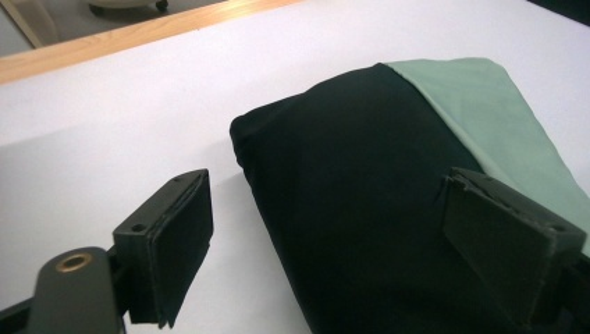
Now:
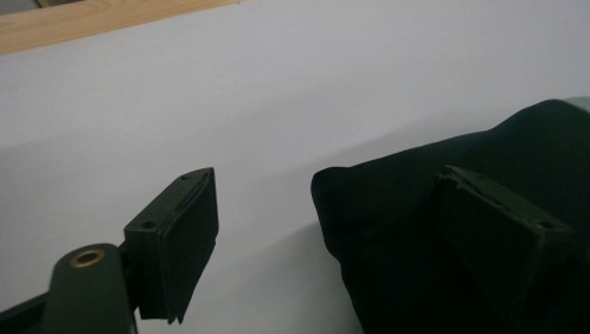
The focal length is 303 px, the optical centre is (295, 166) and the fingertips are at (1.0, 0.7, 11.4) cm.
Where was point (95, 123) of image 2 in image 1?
[91, 118]
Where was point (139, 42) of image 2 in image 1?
[123, 62]
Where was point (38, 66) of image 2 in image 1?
[46, 84]
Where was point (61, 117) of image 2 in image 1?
[66, 117]
